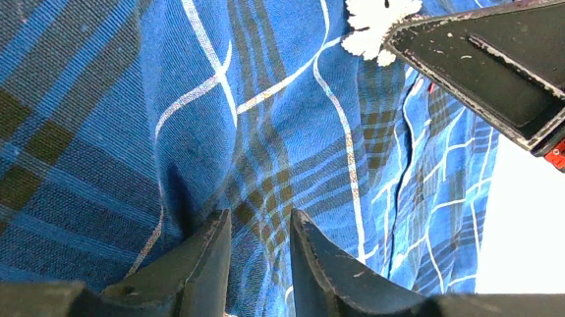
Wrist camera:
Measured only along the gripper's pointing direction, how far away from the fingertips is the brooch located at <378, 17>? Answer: 3.8in or so.
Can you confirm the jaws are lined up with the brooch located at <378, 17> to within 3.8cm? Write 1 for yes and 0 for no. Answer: 0
